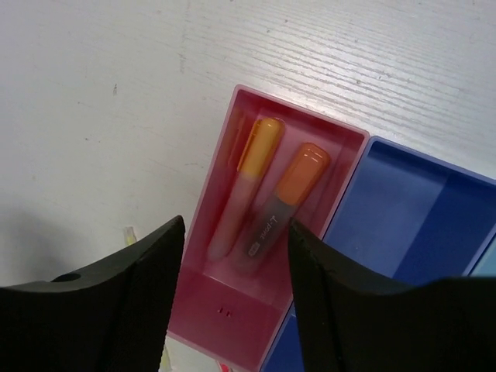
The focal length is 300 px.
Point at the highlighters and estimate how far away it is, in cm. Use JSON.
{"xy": [250, 183], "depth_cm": 22.3}
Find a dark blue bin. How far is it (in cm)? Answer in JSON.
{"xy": [403, 201], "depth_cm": 22.0}
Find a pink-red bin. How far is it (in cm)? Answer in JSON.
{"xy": [211, 198], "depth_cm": 19.6}
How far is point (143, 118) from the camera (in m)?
0.254
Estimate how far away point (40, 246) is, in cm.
30.9
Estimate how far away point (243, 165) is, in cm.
21.9
